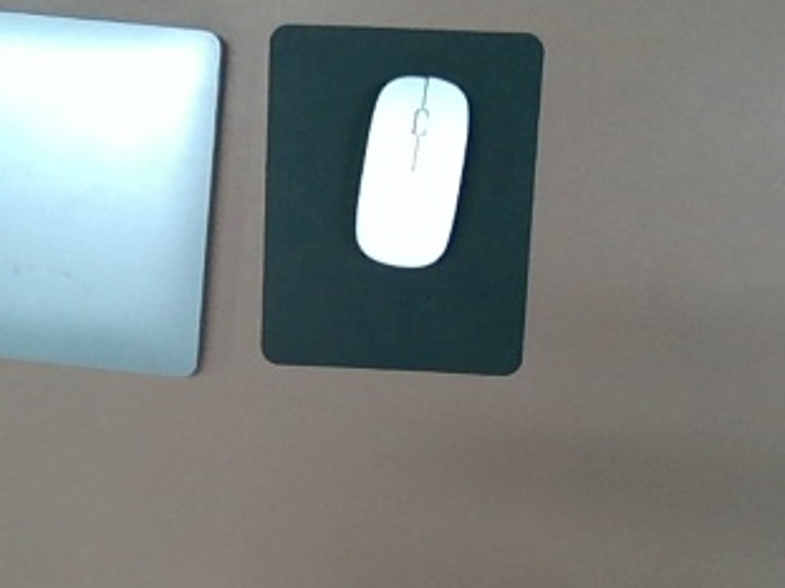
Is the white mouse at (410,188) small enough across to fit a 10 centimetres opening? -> Yes.
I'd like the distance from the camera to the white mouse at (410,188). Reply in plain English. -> Measured from the camera, the white mouse at (410,188) is 585 millimetres away.
